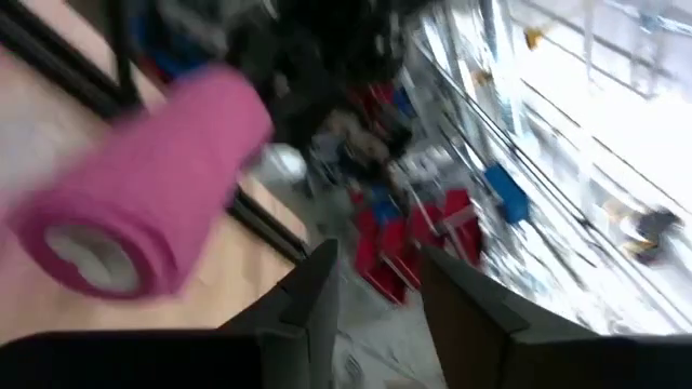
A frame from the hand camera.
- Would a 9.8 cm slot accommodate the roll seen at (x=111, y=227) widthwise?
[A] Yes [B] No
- A
